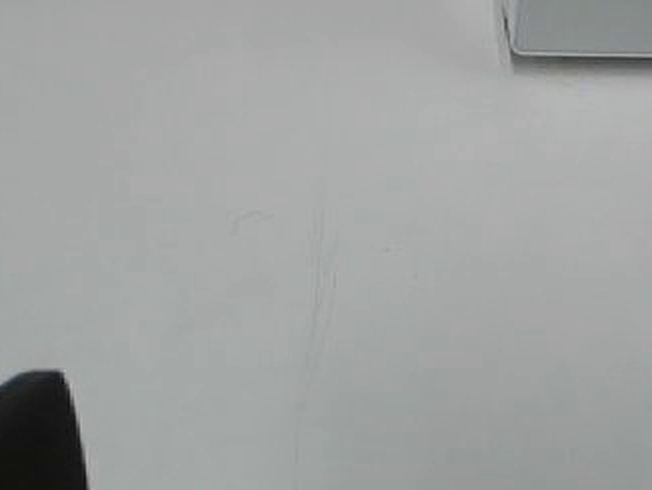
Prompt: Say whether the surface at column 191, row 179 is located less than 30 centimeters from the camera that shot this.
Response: No

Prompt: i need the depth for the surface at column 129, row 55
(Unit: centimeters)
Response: 55.0

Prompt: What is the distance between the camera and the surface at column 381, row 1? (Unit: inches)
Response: 22.5

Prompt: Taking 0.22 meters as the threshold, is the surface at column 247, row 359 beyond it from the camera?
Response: Yes

